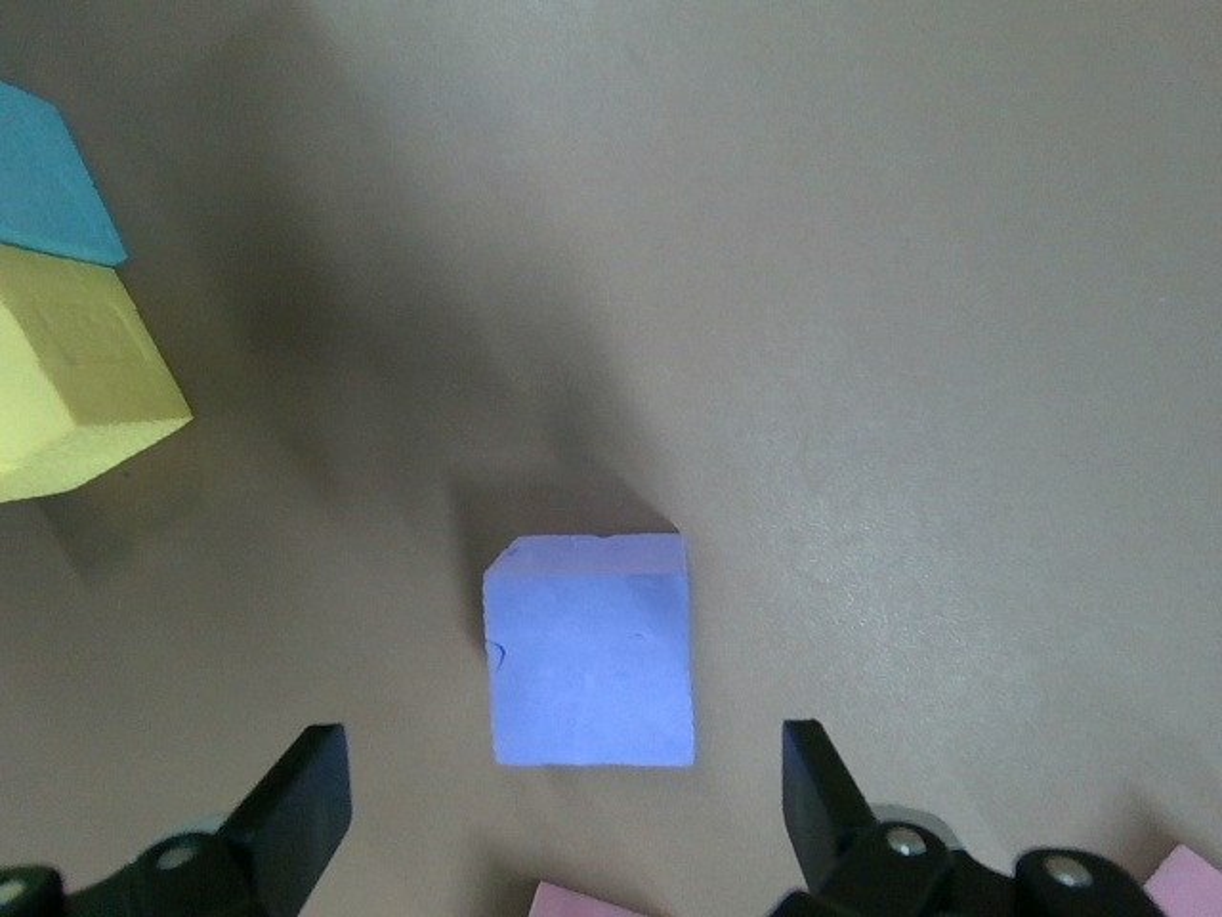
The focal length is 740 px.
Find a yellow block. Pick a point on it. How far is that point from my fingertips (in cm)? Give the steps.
Where the fingertips would meet: at (566, 730), depth ≈ 16.4 cm
Yellow block: at (90, 396), depth ≈ 23.0 cm
Ahead = object depth - fingertip depth = 23.0 - 16.4 = 6.6 cm
Right of the fingertips ≈ -15.4 cm
Down from the fingertips ≈ -8.0 cm
Straight-line distance = √(ahead² + right² + down²) = √(6.6² + (-15.4)² + (-8.0)²) = 18.6 cm
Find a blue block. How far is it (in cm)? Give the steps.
Position in the image: (583, 612)
Edge pixels: (489, 655), (688, 647)
Size in pixels = √((688 - 489)² + (655 - 647)²) = 199 px
Real size ≈ 5.8 cm
Depth = focal length · real size / size in pixels = 740 · 5.8 / 199 = 21.6 cm
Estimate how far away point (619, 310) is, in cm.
25.8
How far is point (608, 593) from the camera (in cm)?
21.4
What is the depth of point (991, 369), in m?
0.254
